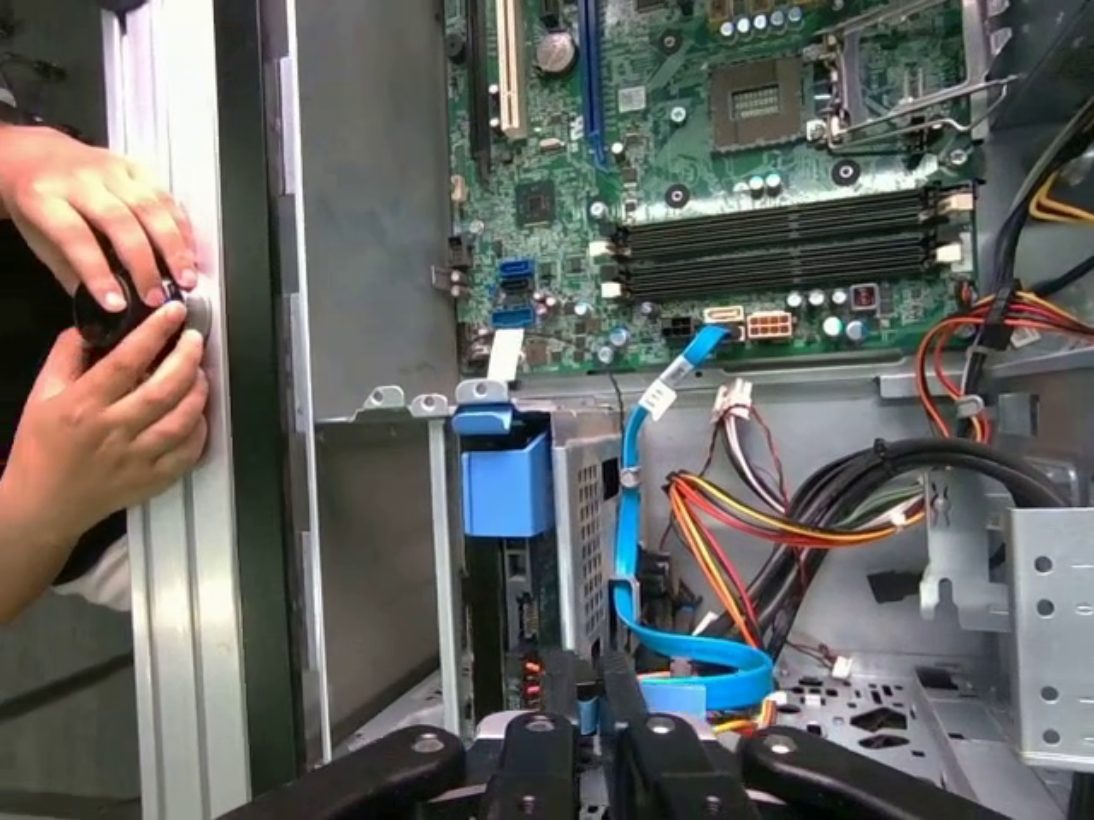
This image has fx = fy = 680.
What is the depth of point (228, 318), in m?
0.22
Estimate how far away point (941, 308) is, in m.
0.29
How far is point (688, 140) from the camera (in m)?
0.32
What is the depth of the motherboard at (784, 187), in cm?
31.3
